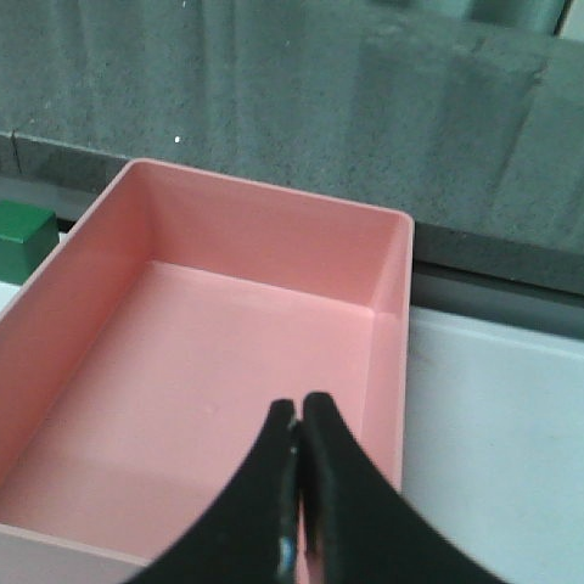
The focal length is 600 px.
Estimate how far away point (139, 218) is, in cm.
51.6
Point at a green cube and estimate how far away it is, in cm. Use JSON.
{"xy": [15, 236], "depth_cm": 48.8}
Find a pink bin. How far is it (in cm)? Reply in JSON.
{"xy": [205, 297], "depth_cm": 52.5}
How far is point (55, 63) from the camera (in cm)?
64.5
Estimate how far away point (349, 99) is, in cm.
68.9
